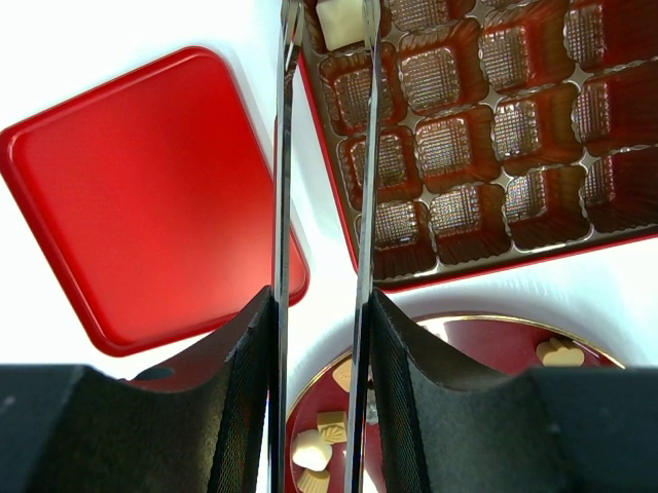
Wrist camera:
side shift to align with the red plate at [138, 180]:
Left by 13.4 centimeters.
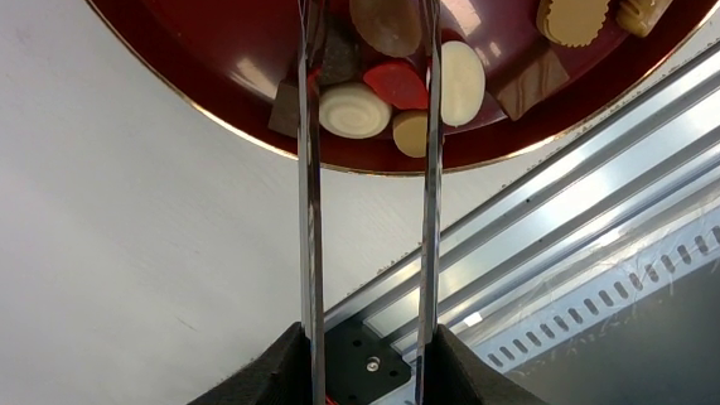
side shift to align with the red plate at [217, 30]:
Left by 7.1 centimeters.
